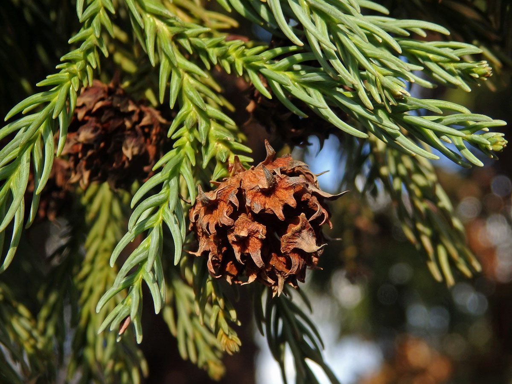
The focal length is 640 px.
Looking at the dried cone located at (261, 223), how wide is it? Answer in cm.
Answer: About 1.8 centimetres.
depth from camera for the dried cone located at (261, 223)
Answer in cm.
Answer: About 8.6 centimetres.
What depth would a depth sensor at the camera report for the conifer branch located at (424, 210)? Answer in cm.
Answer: About 12.0 centimetres.
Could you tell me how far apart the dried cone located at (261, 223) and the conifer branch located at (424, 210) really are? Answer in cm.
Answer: About 4.6 centimetres.
